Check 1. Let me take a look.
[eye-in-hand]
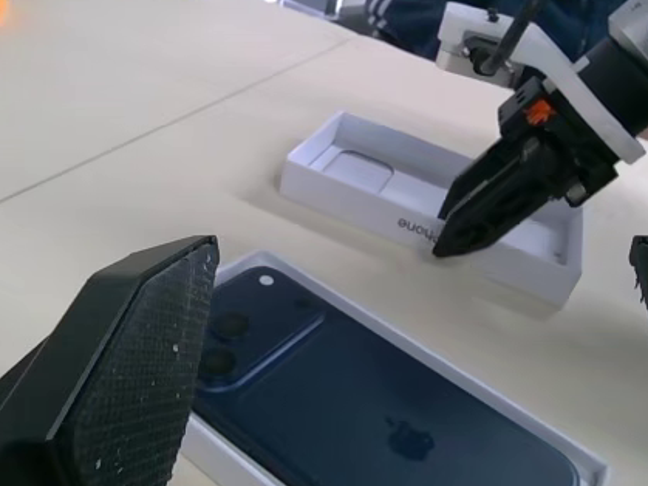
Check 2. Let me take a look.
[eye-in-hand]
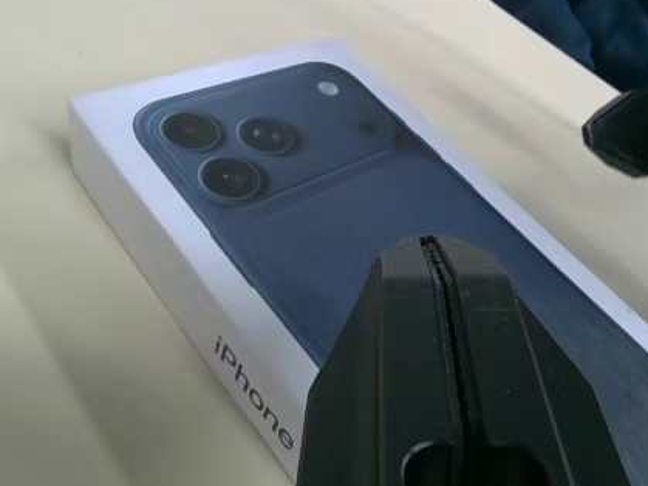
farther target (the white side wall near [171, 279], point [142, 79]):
Point [142, 79]
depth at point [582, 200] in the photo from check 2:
31.7 cm
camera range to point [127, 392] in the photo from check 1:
7.1 cm
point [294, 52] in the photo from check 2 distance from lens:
20.5 cm
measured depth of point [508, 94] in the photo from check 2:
38.9 cm
